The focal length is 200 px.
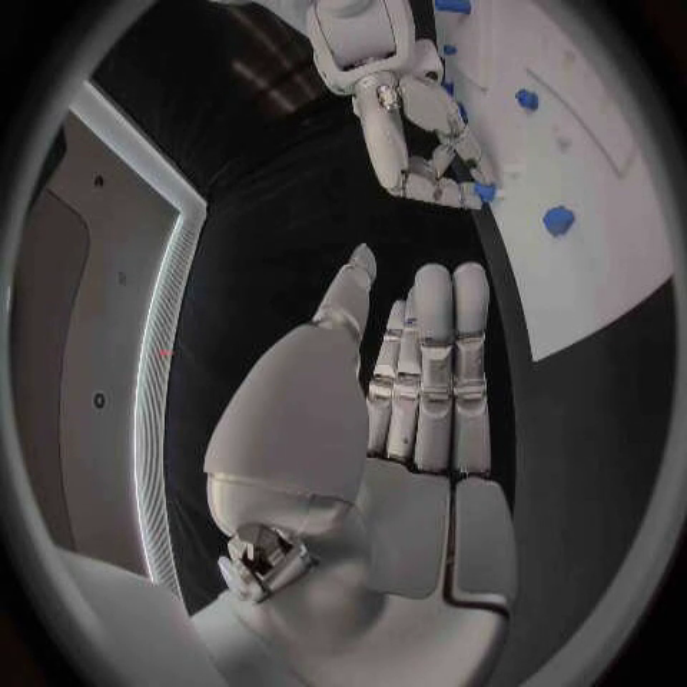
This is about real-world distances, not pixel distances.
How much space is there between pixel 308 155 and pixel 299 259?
0.747 m

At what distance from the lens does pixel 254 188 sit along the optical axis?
3.805 feet

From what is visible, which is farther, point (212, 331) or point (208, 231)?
point (208, 231)

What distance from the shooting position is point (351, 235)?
772mm

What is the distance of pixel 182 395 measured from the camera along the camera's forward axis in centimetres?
86.8

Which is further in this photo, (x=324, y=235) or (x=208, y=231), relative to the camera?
(x=208, y=231)

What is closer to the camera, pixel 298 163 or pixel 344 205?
pixel 344 205

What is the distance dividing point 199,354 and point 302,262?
2.324 ft

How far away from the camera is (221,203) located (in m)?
1.287

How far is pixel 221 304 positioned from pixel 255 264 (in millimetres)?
267

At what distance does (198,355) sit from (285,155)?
126.0 cm

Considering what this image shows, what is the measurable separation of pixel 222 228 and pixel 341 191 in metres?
0.928

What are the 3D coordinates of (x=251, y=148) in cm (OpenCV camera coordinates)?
(-73.5, -118.2, 108.6)

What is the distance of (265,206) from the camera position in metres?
1.038

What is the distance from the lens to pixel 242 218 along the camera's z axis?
3.575 feet

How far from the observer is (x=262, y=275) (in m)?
0.875

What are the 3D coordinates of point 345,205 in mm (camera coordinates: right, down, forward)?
(-11, -516, 830)

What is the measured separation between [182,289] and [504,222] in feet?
5.546

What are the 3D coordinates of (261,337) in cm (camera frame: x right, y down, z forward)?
(-37.1, -2.0, 78.5)

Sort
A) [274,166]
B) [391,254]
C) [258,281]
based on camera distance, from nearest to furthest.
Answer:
[391,254], [258,281], [274,166]

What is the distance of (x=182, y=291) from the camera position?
3.606ft

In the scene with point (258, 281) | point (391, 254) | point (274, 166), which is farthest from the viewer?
point (274, 166)

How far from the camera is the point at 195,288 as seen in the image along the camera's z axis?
3.514ft
